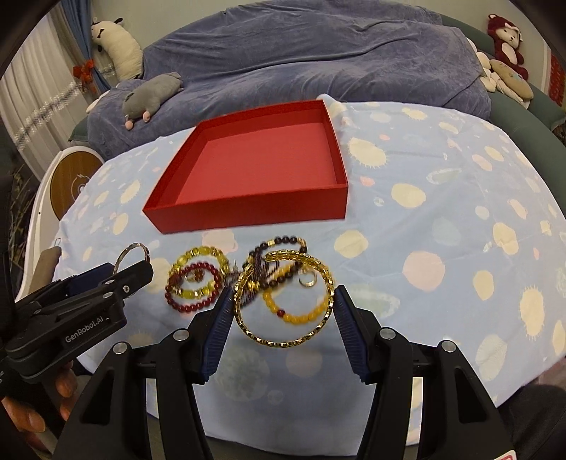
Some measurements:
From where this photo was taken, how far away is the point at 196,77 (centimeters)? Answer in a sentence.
Seen from the camera, the point at 196,77 lies at a depth of 104.7 cm.

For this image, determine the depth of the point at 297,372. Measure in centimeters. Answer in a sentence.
From where the picture was taken, the point at 297,372 is about 15.4 cm away.

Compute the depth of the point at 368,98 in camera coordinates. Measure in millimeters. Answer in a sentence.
The distance from the camera to the point at 368,98 is 728 mm.

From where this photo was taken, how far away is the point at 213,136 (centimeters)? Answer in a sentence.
The point at 213,136 has a depth from the camera of 39.2 cm.

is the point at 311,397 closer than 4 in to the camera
no

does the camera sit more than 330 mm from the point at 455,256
no

